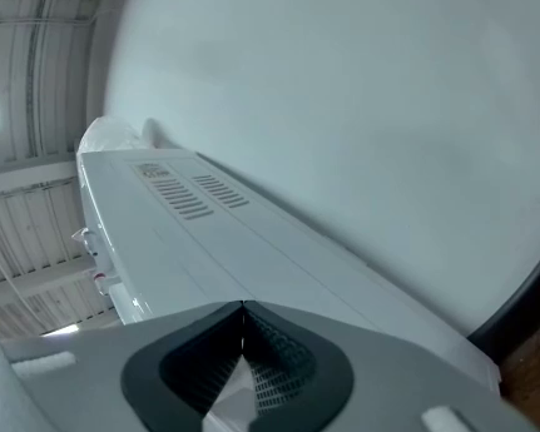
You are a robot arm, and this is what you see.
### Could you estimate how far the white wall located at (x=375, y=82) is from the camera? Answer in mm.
238

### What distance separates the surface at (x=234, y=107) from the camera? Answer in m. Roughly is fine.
0.39

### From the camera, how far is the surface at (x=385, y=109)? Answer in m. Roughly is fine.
0.24

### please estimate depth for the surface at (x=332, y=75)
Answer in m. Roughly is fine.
0.27

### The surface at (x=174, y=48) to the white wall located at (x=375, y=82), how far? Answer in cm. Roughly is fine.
61

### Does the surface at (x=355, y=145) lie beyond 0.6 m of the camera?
no

